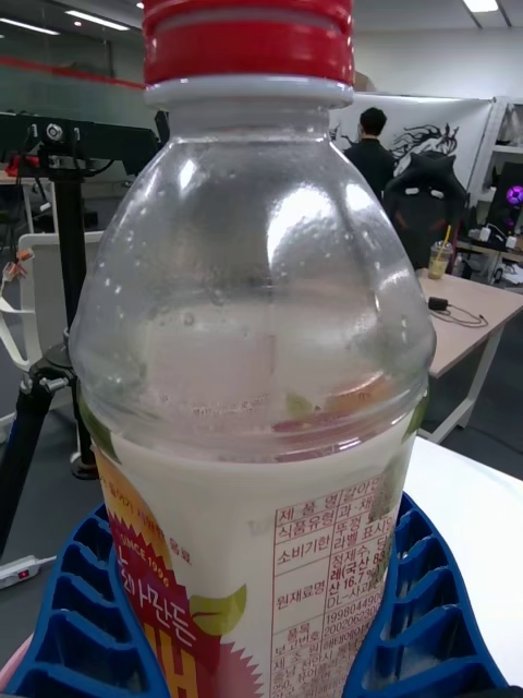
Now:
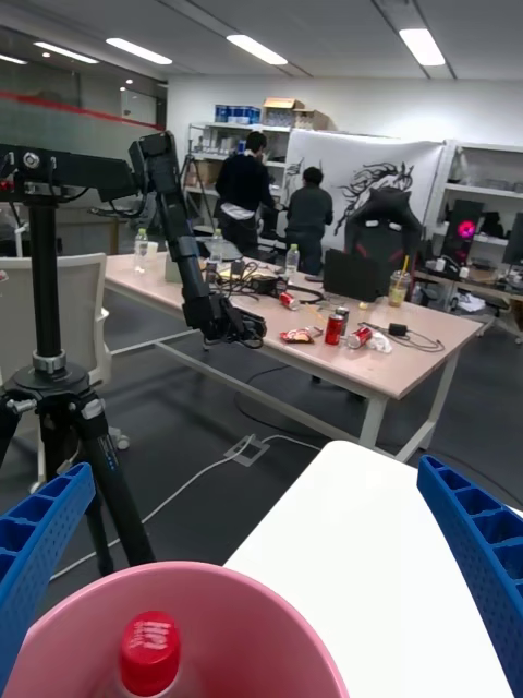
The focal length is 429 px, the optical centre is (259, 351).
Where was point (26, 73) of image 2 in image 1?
[59, 44]
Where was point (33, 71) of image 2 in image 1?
[66, 42]
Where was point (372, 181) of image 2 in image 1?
[413, 145]
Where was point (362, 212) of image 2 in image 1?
[401, 179]
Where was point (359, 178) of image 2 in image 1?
[398, 142]
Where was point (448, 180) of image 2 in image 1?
[497, 141]
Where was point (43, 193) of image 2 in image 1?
[67, 167]
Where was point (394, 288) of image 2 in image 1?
[435, 260]
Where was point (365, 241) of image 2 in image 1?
[404, 211]
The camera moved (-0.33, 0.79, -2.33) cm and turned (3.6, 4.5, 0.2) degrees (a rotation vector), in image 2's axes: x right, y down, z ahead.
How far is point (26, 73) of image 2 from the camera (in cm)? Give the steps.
In image 1: (59, 44)
Lens distortion: small
With the camera's turn undone = (59, 44) rotated by (-3.6, -4.5, -0.2) degrees = (25, 73)
Shift in x = 25 - 26 = -1 px, too small to triangulate
Estimated depth ≈ 599.2 cm
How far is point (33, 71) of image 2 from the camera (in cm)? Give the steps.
In image 1: (66, 42)
Lens distortion: small
With the camera's turn undone = (66, 42) rotated by (-3.6, -4.5, -0.2) degrees = (32, 71)
Shift in x = 32 - 33 = -1 px, too small to triangulate
Estimated depth ≈ 604.1 cm
